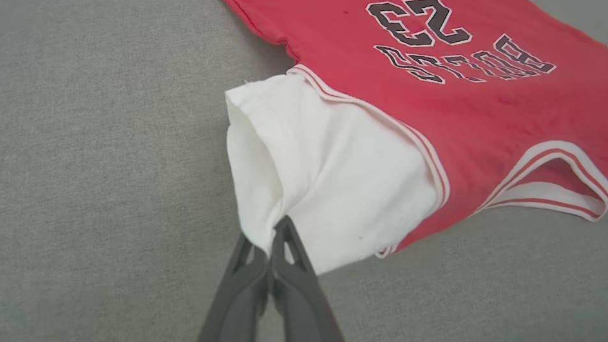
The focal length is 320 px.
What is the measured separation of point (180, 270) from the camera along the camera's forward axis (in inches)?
8.07

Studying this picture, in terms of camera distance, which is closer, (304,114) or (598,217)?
(304,114)

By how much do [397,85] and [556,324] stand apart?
0.20 meters

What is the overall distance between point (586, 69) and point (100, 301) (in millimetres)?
426

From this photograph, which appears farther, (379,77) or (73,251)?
(379,77)

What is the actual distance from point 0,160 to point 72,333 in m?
0.15

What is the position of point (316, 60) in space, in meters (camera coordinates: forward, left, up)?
(0.254, -0.010, 0.089)

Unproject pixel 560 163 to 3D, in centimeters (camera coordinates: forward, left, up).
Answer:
(25.0, -19.2, 0.5)

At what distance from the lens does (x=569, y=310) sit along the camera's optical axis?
0.770 feet

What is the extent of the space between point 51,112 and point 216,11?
6.95 inches

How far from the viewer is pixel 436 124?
0.22 metres

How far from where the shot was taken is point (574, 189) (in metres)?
0.26

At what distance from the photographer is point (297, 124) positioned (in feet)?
0.51

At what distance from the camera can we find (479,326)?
0.22 m

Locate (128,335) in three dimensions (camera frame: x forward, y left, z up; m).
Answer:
(0.189, 0.111, -0.105)

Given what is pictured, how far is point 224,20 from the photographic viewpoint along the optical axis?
0.985 ft

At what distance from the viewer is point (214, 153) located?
238 mm

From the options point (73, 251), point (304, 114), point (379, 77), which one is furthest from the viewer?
point (379, 77)

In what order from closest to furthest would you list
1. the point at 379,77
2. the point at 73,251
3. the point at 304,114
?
the point at 304,114, the point at 73,251, the point at 379,77

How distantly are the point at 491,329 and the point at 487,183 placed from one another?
10.0cm

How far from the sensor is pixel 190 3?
30.9 centimetres

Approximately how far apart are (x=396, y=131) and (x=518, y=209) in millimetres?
146

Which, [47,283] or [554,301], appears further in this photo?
[554,301]
